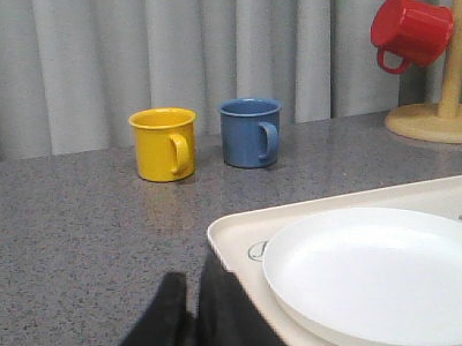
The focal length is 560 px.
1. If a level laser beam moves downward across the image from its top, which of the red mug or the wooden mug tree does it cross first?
The red mug
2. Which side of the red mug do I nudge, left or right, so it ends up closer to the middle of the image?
Right
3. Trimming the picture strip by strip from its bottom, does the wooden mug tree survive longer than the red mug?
No
